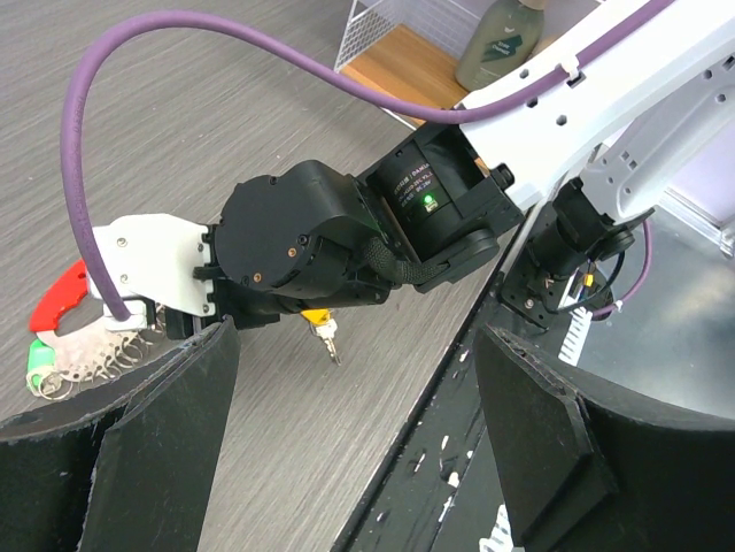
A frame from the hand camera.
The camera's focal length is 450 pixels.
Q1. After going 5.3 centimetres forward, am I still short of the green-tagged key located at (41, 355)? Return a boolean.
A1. true

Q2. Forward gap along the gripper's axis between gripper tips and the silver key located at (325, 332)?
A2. 16.3 centimetres

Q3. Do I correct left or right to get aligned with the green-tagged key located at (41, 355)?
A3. left

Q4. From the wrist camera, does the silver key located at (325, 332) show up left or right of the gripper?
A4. left

